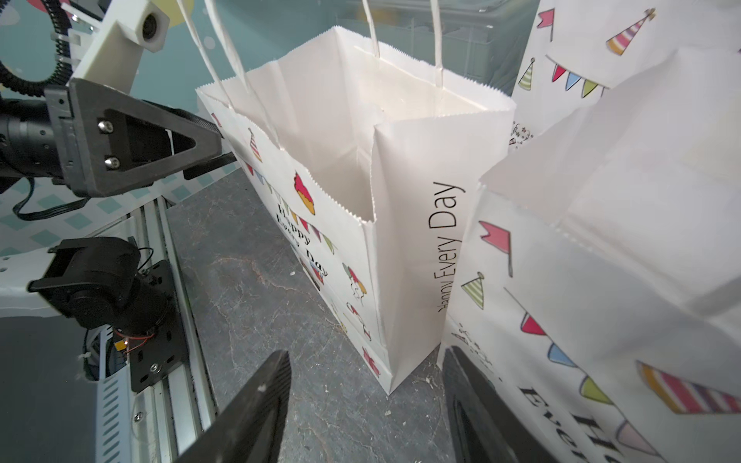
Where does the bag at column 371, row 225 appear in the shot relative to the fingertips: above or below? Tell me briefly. The bag at column 371, row 225 appears above the fingertips in the shot.
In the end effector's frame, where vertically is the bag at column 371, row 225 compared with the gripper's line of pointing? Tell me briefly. 0.04 m up in the wrist view.
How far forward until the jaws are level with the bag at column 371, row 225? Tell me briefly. About 0.03 m along the axis.
